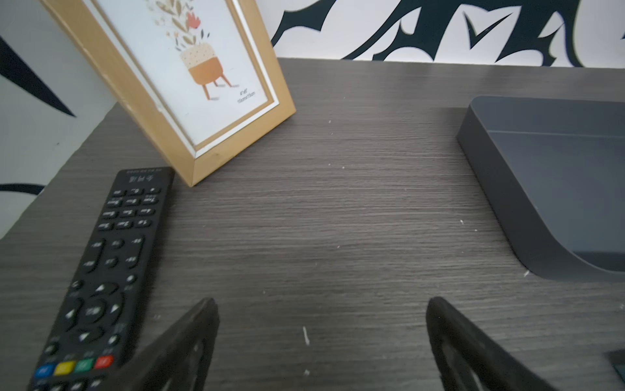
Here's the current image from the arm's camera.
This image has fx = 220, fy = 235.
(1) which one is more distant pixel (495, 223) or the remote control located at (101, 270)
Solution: pixel (495, 223)
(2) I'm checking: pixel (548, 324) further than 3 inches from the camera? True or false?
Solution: true
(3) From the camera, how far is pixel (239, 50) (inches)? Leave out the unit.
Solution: 8.6
